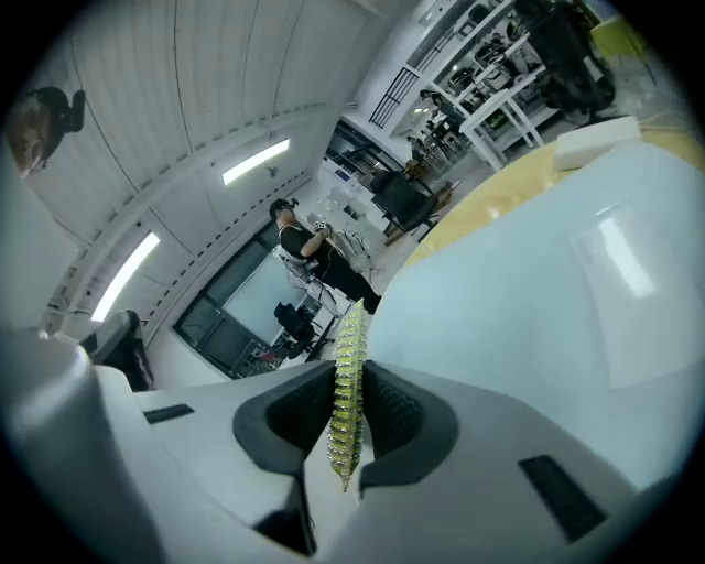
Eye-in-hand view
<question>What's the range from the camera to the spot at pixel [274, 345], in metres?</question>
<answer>3.263 m.</answer>
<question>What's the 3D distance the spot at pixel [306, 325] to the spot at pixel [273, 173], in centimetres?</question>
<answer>262.8 cm.</answer>
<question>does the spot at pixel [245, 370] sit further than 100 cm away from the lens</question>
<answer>Yep.</answer>
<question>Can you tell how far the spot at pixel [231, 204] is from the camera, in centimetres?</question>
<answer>252.5 cm.</answer>
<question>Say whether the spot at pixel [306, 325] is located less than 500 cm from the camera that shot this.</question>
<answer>Yep.</answer>
